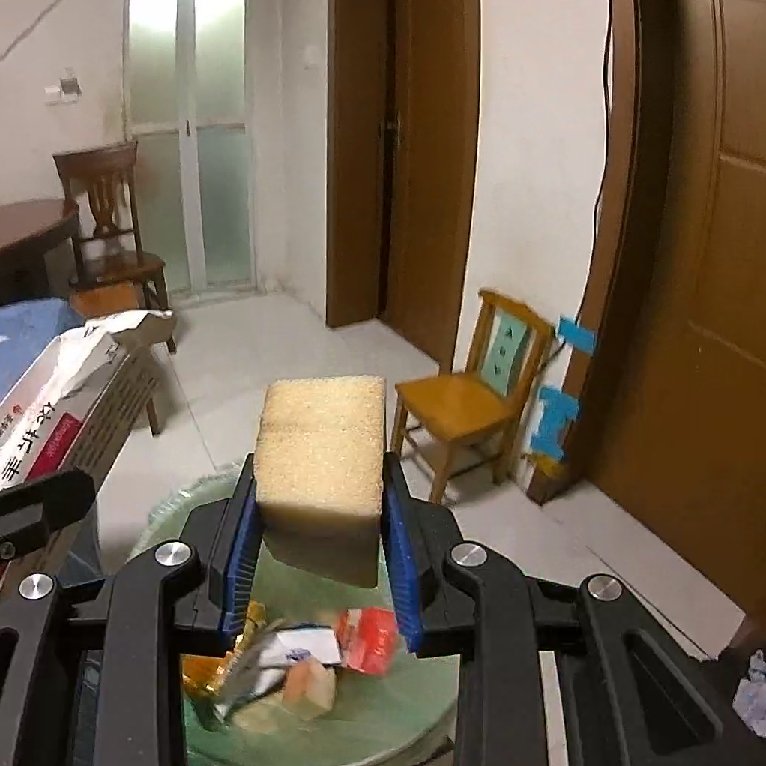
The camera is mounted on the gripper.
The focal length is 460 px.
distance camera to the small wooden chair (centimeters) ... 121.1
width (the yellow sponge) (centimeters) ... 3.0
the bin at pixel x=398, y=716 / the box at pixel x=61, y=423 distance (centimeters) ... 26.1
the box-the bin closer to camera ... box
